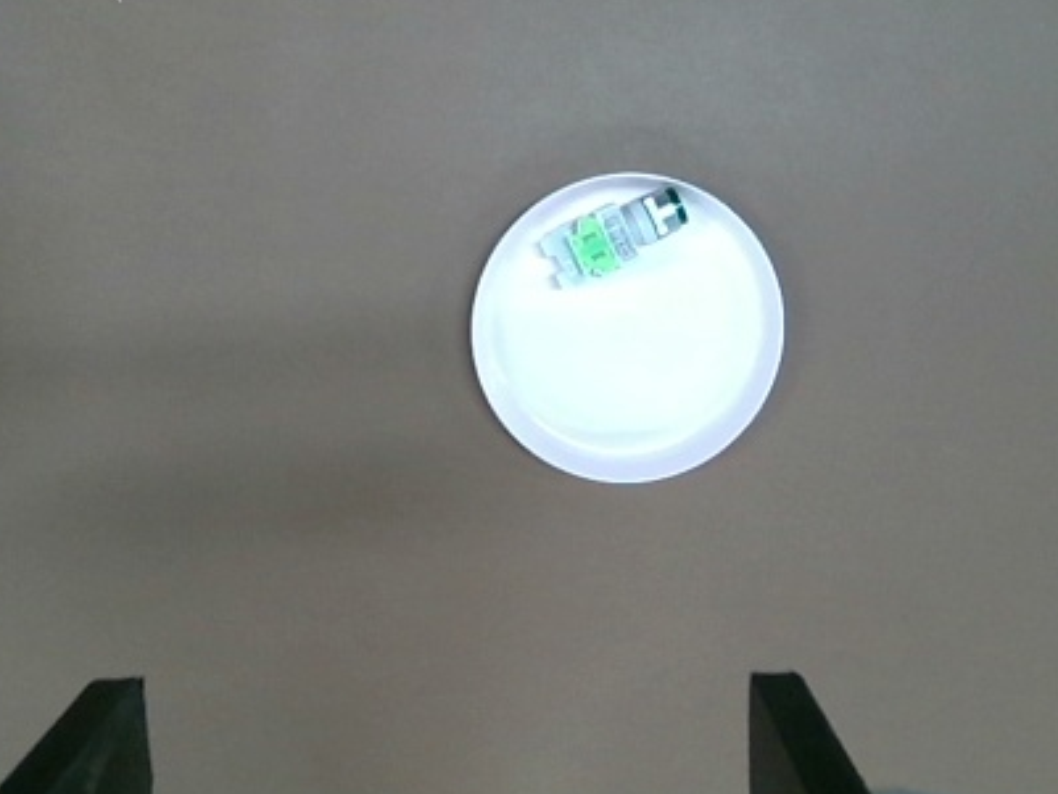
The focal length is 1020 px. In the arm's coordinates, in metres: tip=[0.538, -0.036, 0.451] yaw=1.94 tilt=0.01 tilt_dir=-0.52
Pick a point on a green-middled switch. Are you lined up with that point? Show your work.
Green-middled switch: pixel (613, 241)
Where the gripper would land: (494, 332)
Error right in the picture: about 0.069 m
Error up in the picture: about 0.054 m
Picture right, in the arm's axes = (cos(yaw), sin(yaw)) = (cos(1.94), sin(1.94)) = (-0.361, 0.933)
Picture up, in the arm's axes = (-sin(yaw), cos(yaw)) = (-0.933, -0.361)
Move = error right * picture right + error up * picture up = 0.069 * (-0.361, 0.933) + 0.054 * (-0.933, -0.361) = (-0.075, 0.045) m
Goal = tip + move = (0.538, -0.036) + (-0.075, 0.045) = (0.463, 0.009) m
Distance to move = sqrt((-0.075)^2 + 0.045^2) = 0.087 m
Lined up (within 0.02 m)? 0.087 >= 0.02, so no
